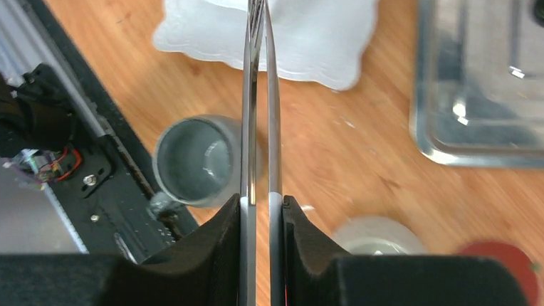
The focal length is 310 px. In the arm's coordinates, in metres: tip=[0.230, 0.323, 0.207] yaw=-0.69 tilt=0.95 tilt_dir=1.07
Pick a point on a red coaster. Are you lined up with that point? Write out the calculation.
Red coaster: pixel (505, 252)
Going straight down, the gripper lands at: (315, 190)
Error right in the image ≈ 0.179 m
Error up in the image ≈ -0.057 m
Image right, in the arm's axes = (cos(yaw), sin(yaw)) = (cos(-0.69), sin(-0.69)) = (0.771, -0.637)
Image up, in the arm's axes = (-sin(yaw), cos(yaw)) = (0.637, 0.771)
Move = error right * image right + error up * image up = 0.179 * (0.771, -0.637) + (-0.057) * (0.637, 0.771) = (0.102, -0.158) m
Target = tip + move = (0.230, 0.323) + (0.102, -0.158) = (0.332, 0.165) m
Distance to move = sqrt(0.102^2 + (-0.158)^2) = 0.188 m
Lined up (within 0.02 m)? 0.188 >= 0.02, so no
